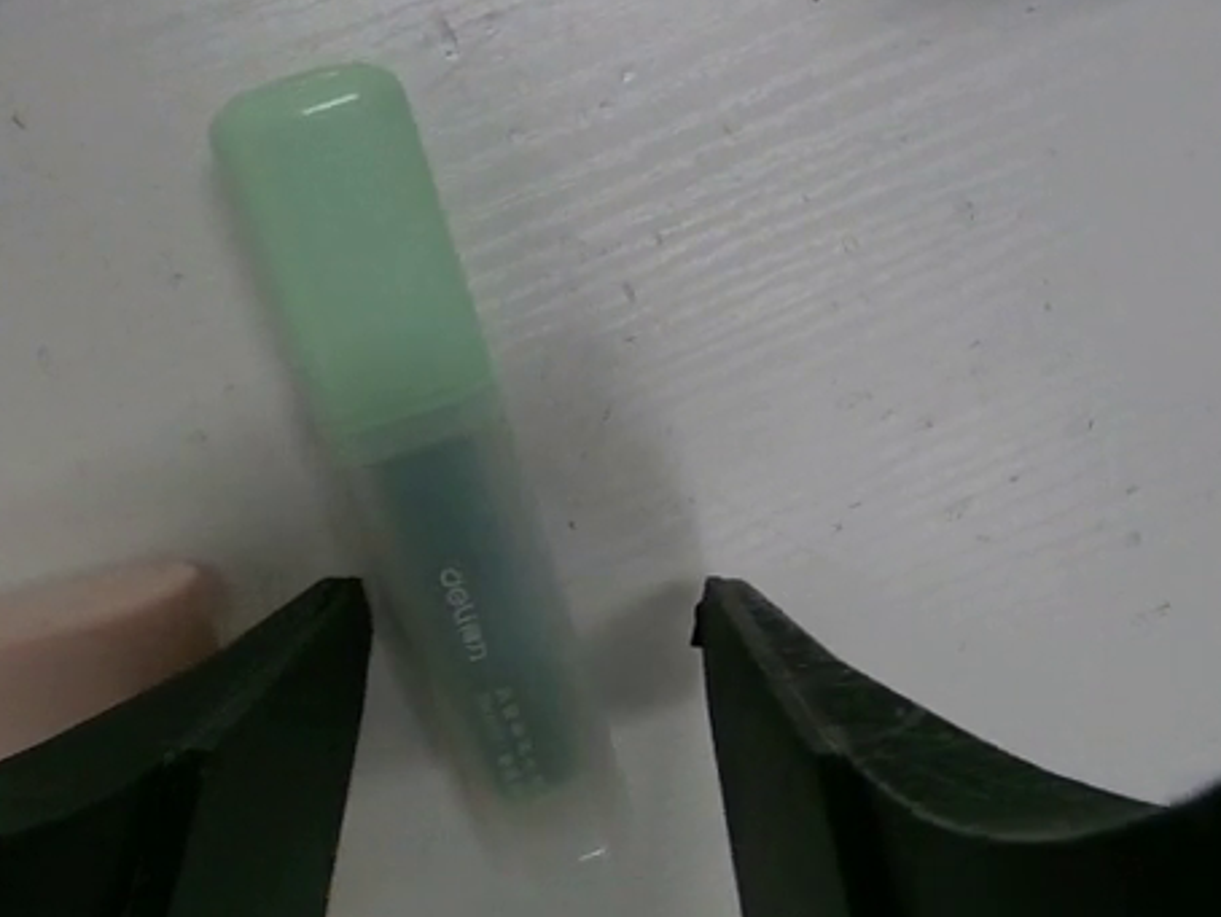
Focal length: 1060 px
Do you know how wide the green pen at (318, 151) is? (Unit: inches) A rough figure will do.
1 inch

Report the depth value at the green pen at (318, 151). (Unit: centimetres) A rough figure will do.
13 centimetres

